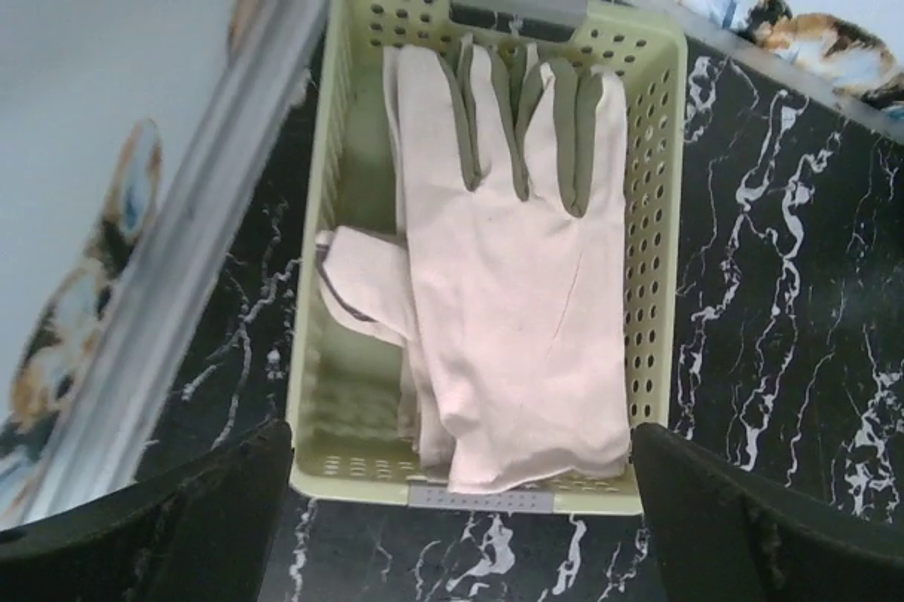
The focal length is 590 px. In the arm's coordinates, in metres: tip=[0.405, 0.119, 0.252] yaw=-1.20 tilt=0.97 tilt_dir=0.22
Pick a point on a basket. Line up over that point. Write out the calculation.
Basket: pixel (351, 457)
Where the gripper would land: (386, 421)
Gap right in the picture ≈ -0.023 m
Gap up in the picture ≈ -0.021 m
Picture right, in the arm's axes = (cos(yaw), sin(yaw)) = (cos(-1.20), sin(-1.20)) = (0.362, -0.932)
Picture up, in the arm's axes = (-sin(yaw), cos(yaw)) = (0.932, 0.362)
Move = gap right * picture right + gap up * picture up = -0.023 * (0.362, -0.932) + (-0.021) * (0.932, 0.362) = (-0.028, 0.014) m
Target = tip + move = (0.405, 0.119) + (-0.028, 0.014) = (0.377, 0.133) m
Length of the move = sqrt((-0.028)^2 + 0.014^2) = 0.031 m
Lined up already (within 0.02 m)? 0.031 >= 0.02, so no
